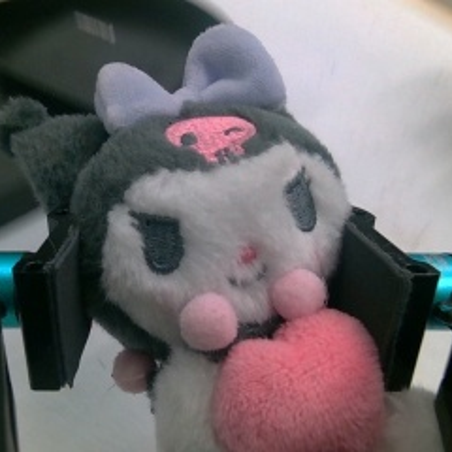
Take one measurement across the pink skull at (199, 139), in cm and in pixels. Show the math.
Real size ≈ 1.7 cm
Opposite edges: (168, 139), (247, 139)
Size in the image = 247 - 168 = 79 px
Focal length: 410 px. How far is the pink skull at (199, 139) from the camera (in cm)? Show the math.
Depth = focal length * real size / size in the image = 410 * 1.7 / 79 = 8.8 cm
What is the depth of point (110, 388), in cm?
17.3
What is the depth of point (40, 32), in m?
0.308
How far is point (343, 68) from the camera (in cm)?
36.3
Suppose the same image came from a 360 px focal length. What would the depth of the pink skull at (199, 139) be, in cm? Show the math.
Depth = focal length * real size / size in the image = 360 * 1.7 / 79 = 7.7 cm
